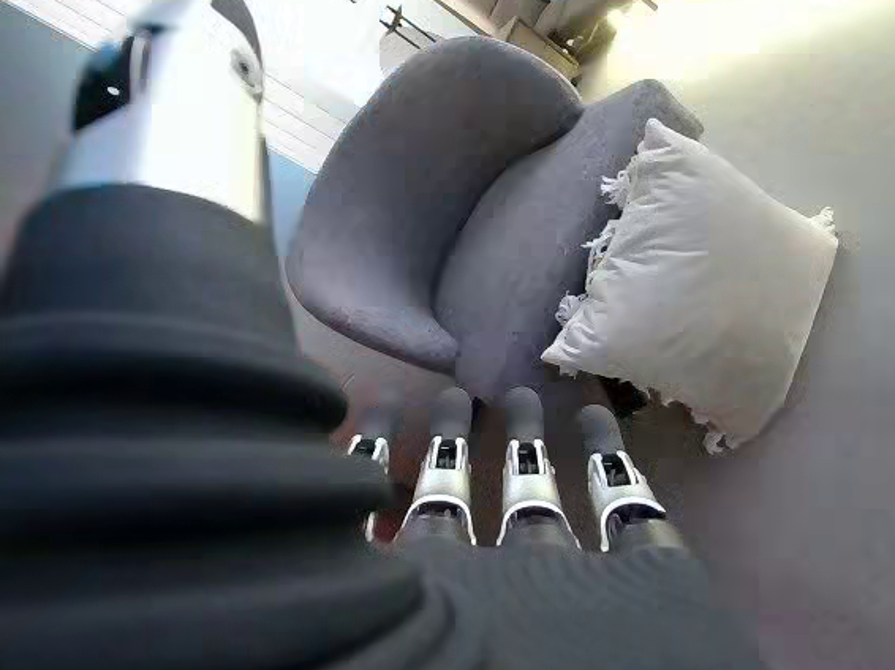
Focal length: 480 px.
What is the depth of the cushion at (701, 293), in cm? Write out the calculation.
Physical span: about 31.8 cm
Endpoints: (610, 245), (801, 347)
Span in pixels = sqrt((801 - 610)^2 + (347 - 245)^2) = 217 px
Depth = focal length * physical span / span in pixels = 480 * 31.8 / 217 = 70.3 cm
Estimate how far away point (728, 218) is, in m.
0.696
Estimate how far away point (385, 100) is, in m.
1.222
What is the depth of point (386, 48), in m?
2.161
